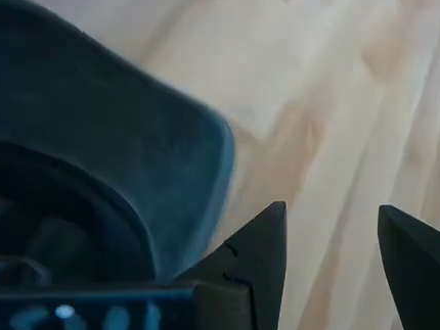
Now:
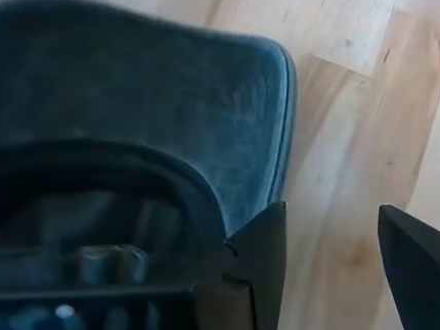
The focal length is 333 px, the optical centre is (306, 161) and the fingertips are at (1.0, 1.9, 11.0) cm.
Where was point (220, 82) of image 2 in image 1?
[162, 129]
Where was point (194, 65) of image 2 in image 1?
[141, 107]
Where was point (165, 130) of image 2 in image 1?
[99, 157]
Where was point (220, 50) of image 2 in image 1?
[168, 102]
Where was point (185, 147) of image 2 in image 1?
[118, 177]
